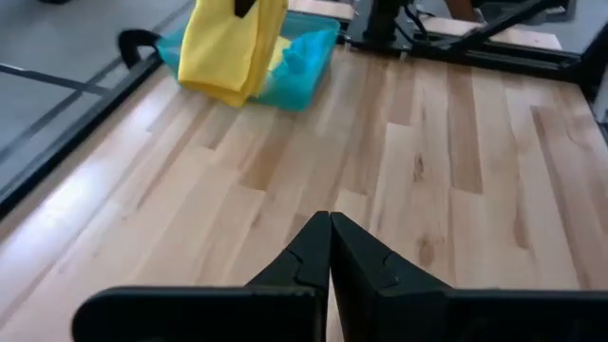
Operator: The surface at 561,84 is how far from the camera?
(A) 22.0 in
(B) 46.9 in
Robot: A
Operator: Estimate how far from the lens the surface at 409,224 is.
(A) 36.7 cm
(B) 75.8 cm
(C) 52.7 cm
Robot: A
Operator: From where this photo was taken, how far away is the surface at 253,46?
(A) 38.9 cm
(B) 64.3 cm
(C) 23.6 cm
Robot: A
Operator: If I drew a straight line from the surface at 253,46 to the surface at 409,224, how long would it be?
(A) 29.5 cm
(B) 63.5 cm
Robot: A
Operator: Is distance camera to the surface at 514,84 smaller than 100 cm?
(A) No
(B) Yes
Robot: B
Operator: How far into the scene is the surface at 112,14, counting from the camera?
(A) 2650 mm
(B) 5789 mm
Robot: A
